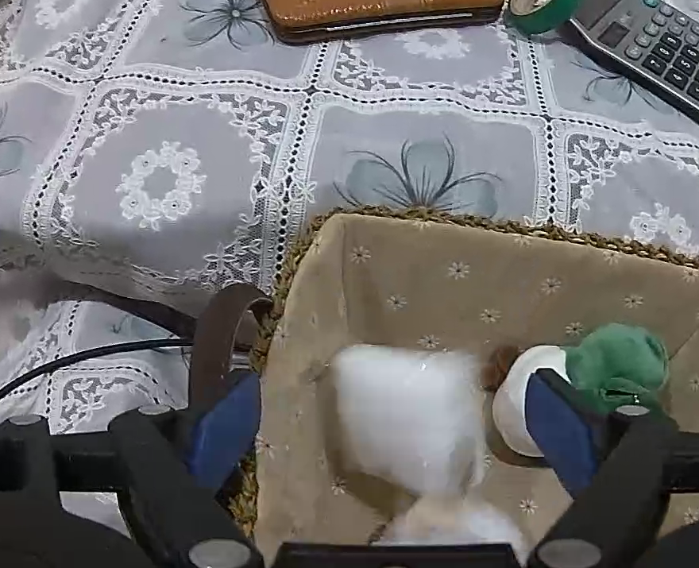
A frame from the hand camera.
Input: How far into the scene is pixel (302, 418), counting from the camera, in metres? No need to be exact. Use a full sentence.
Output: The depth of pixel (302, 418) is 0.23m.
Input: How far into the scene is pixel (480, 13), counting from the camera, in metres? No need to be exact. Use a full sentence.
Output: The depth of pixel (480, 13) is 0.34m.
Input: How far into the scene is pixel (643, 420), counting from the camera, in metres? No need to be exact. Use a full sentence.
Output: The depth of pixel (643, 420) is 0.09m.
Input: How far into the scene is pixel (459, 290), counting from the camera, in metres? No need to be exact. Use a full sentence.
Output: The depth of pixel (459, 290) is 0.28m.
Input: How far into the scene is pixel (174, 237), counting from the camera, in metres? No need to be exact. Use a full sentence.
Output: The depth of pixel (174, 237) is 0.26m.
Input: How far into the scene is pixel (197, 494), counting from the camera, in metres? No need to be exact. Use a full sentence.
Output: The depth of pixel (197, 494) is 0.08m.
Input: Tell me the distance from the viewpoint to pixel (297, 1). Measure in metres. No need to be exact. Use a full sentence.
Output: The picture puts pixel (297, 1) at a depth of 0.32m.
